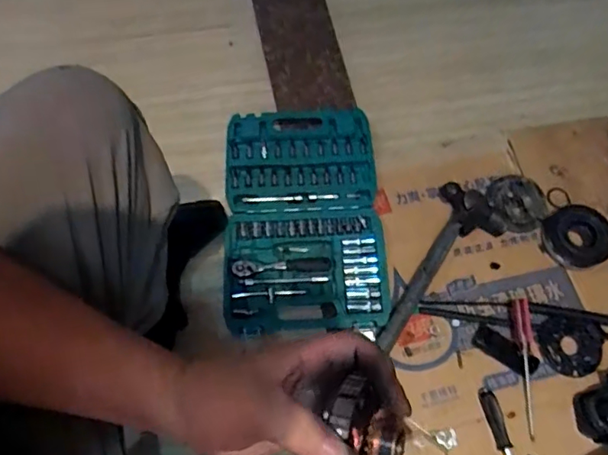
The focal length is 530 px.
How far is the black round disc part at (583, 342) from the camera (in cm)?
81.3
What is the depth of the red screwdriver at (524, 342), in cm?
78.8
